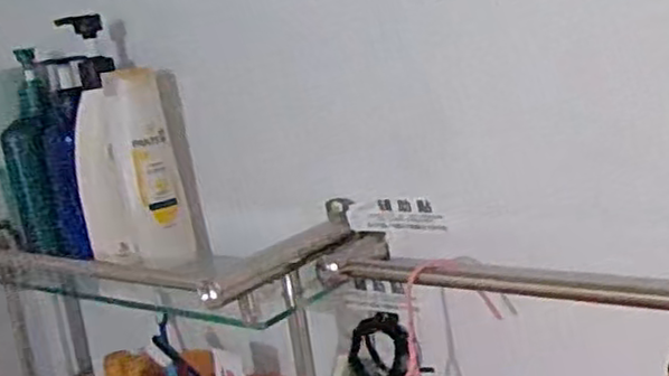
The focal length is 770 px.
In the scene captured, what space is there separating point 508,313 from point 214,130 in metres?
0.365

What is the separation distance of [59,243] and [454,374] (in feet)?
1.468

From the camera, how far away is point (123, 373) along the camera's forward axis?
2.661ft

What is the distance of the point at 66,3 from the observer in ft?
2.496

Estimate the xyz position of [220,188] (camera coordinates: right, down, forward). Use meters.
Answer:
(-0.114, 0.001, 0.773)

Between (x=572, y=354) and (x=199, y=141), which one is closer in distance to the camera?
(x=572, y=354)

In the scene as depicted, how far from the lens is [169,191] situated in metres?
0.705

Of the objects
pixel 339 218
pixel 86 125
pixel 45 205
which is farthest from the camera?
pixel 45 205

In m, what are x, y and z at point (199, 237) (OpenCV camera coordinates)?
(-0.129, 0.047, 0.736)

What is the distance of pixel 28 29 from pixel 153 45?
127 millimetres

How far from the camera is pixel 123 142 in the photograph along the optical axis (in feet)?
2.271

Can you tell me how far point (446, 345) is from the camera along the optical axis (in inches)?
24.04

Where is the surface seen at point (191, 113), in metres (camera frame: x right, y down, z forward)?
(-0.143, -0.074, 0.773)

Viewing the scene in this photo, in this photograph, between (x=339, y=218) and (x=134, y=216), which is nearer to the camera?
(x=339, y=218)

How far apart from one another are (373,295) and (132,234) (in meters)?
0.244

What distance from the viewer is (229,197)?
2.544ft

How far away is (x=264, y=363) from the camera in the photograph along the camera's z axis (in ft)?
2.399

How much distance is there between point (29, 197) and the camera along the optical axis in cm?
79.4

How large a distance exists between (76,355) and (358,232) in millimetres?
534

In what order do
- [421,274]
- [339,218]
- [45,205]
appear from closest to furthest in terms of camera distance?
[421,274]
[339,218]
[45,205]

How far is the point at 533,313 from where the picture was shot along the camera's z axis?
1.819 ft

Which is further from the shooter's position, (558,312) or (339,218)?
(339,218)

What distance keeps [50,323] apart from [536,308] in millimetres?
639
